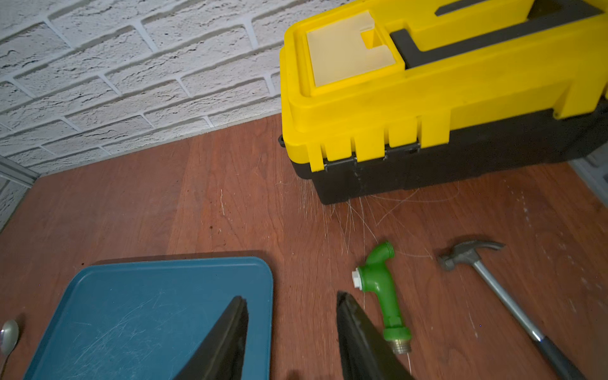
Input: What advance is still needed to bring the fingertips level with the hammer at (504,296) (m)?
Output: 0.08 m.
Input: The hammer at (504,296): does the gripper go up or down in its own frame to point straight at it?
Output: Down.
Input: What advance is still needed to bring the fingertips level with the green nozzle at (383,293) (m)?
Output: 0.09 m.
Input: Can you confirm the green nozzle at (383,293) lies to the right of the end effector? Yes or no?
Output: Yes.
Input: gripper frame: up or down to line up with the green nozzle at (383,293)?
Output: Down.
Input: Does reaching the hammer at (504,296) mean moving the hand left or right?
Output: Right.
